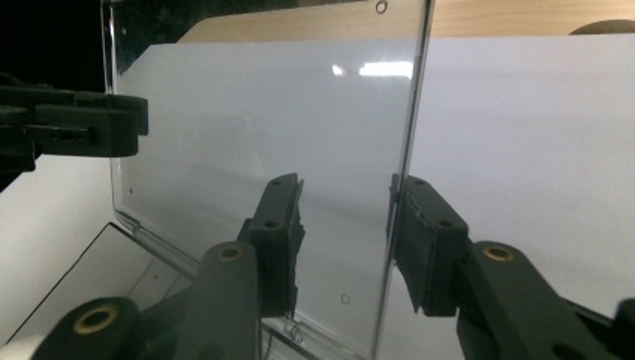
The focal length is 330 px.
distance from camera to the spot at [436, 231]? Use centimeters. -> 7.1 centimeters.
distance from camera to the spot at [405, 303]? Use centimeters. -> 15.2 centimeters.
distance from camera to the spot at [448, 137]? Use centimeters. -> 19.7 centimeters.
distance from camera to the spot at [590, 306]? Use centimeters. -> 12.7 centimeters.
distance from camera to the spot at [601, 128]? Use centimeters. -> 16.5 centimeters.
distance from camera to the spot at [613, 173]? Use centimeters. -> 15.1 centimeters.
